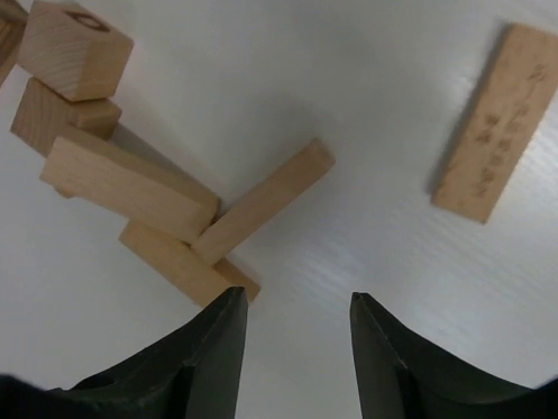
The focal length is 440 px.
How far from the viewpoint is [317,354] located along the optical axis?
0.782 feet

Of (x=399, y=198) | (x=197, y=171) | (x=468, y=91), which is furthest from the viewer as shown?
(x=197, y=171)

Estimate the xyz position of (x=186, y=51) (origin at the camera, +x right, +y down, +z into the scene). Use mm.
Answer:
(-42, -72, 207)

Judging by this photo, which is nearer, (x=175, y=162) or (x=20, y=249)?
(x=175, y=162)

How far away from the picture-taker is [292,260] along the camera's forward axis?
0.225m

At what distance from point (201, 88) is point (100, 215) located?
93 millimetres

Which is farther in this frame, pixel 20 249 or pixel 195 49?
pixel 20 249

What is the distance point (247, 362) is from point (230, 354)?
0.148 meters

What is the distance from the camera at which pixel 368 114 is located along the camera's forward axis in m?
0.193

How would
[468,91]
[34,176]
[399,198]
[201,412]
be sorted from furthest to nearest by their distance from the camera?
[34,176] > [399,198] > [468,91] > [201,412]

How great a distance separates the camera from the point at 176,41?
20.7cm

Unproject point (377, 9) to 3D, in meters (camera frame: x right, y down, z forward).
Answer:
(0.040, -0.080, 0.180)

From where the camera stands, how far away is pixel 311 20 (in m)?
0.189

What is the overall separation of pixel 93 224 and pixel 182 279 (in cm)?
6.4

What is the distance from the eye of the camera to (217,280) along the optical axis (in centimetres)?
22.4

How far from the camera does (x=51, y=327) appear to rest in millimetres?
284

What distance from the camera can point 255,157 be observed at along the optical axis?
0.214 m

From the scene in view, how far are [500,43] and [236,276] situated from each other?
0.159 m

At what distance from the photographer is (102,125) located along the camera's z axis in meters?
0.218

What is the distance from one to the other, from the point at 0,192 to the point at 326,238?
18.9 cm

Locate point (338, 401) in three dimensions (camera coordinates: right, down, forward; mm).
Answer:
(34, 110, 245)

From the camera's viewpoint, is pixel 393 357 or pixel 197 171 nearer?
pixel 393 357

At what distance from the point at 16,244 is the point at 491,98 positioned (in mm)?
267
